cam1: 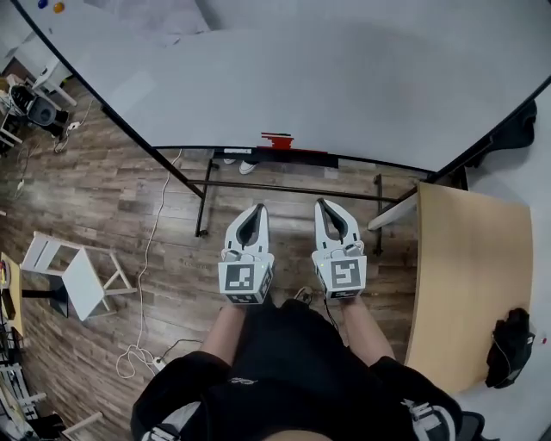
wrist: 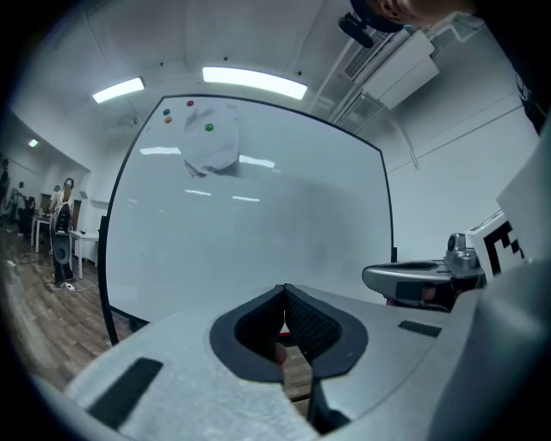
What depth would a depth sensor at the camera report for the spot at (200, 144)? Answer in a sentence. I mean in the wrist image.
The z-distance from the camera to the spot at (200, 144) is 0.353 m.
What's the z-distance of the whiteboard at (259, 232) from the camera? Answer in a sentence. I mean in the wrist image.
The camera sees the whiteboard at (259, 232) at a depth of 0.372 m.
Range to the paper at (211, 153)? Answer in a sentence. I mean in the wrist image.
The photo places the paper at (211, 153) at a depth of 0.357 m.
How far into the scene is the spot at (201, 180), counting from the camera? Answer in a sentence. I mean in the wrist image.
In camera coordinates, the spot at (201, 180) has a depth of 0.348 m.
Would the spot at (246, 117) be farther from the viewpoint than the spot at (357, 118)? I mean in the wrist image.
no
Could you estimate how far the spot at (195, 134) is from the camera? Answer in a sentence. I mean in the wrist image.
Judging by eye, the spot at (195, 134) is 0.354 m from the camera.
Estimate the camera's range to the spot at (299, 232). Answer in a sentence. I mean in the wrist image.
The z-distance from the camera to the spot at (299, 232) is 0.403 m.
